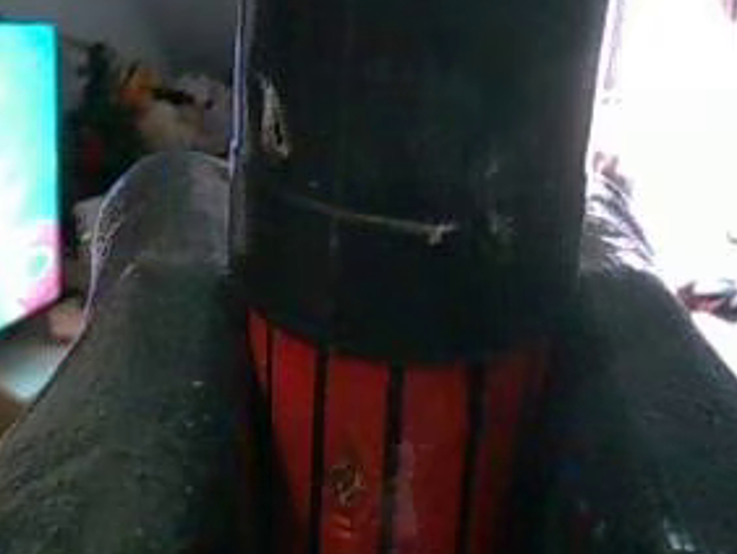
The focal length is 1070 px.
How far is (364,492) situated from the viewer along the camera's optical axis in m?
0.07

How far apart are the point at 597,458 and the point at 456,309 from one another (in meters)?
0.01

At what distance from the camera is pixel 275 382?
6.8 cm

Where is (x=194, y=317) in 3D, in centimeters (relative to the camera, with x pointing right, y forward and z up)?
(-1.1, 6.6, -0.2)

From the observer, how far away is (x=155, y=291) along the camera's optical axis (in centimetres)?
6.8

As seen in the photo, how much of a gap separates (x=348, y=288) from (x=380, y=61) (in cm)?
1.4

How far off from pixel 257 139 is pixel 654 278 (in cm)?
3.0

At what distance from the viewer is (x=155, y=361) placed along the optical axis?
6.2 centimetres

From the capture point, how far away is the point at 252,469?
0.07m

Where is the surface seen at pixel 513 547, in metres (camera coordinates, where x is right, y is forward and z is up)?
(0.009, 0.073, -0.018)

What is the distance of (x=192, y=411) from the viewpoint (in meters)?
0.06

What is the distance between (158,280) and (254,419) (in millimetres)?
11

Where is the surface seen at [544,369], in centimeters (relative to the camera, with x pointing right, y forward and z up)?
(1.1, 7.0, -0.6)

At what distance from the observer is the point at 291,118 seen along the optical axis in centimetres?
6.3

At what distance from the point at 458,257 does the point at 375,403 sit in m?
0.01

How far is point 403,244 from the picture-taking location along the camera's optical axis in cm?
6.3

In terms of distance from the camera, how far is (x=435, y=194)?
62 mm
